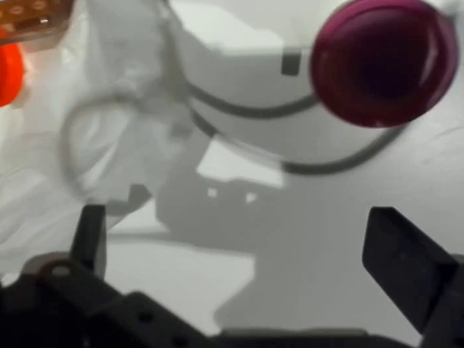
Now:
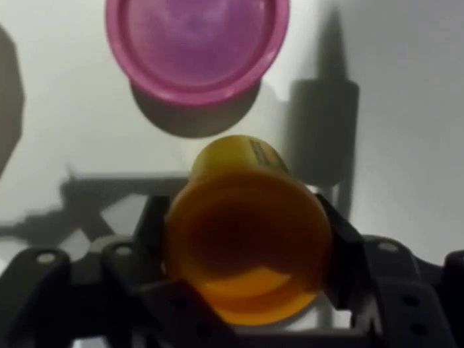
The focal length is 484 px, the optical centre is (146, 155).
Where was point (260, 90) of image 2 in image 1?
hidden
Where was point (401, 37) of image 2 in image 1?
out of view
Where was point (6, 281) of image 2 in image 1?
on the gripper
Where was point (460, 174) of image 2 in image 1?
out of view
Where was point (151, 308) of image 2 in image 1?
on the gripper
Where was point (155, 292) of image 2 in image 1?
on the gripper
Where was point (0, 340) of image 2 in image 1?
on the gripper
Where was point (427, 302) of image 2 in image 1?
on the gripper
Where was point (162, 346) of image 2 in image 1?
on the gripper
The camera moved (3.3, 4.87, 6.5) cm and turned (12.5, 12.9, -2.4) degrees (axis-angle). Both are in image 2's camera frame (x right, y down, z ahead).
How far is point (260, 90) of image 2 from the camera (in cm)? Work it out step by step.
Match in image 1: hidden, so can't triangulate
Depth ~ 18.9 cm
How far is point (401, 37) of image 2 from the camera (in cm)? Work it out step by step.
Match in image 1: out of view, so can't triangulate
Depth ~ 18.0 cm
